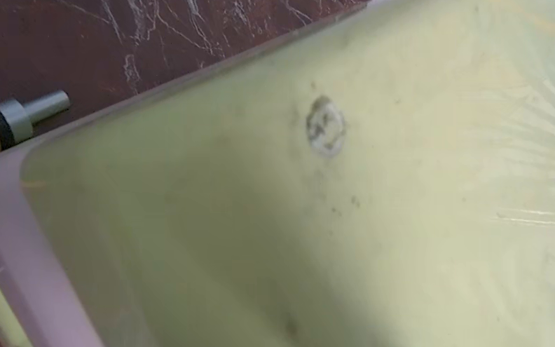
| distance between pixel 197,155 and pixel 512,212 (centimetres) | 10 |
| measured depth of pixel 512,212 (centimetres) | 13 |
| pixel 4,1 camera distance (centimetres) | 26 |
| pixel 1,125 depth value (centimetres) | 23 |
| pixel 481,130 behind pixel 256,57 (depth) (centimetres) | 4 |
